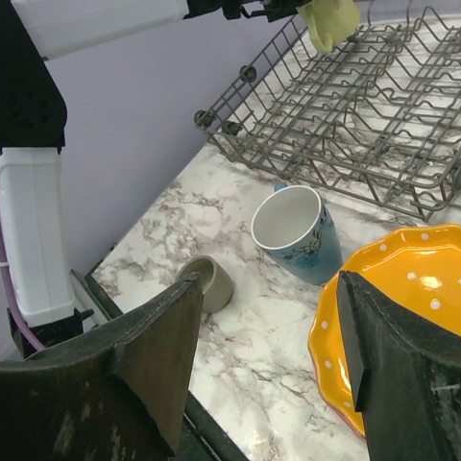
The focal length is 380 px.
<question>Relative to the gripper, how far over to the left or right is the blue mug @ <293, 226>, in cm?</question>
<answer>Right by 1.5 cm</answer>
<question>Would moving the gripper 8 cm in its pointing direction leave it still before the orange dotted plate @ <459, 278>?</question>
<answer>Yes</answer>
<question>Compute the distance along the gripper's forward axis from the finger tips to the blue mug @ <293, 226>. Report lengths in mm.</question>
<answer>Approximately 212 mm</answer>
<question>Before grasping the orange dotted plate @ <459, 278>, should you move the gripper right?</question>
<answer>Yes</answer>
